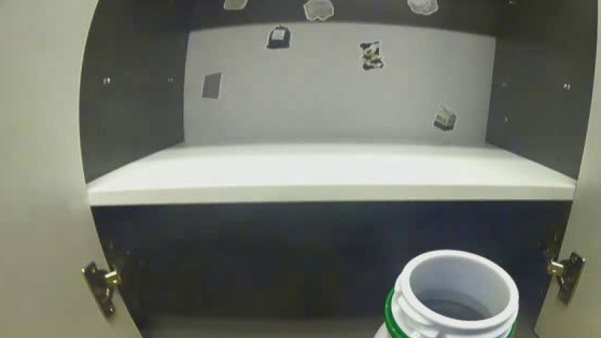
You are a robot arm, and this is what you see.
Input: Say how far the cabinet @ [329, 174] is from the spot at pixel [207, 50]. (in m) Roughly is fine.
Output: 0.37 meters
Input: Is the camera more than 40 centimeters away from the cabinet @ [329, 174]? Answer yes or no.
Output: no
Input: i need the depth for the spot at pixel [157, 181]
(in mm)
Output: 284 millimeters
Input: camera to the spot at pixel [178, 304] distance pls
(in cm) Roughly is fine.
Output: 37 centimeters
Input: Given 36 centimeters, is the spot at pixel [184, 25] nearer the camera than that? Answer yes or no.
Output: no
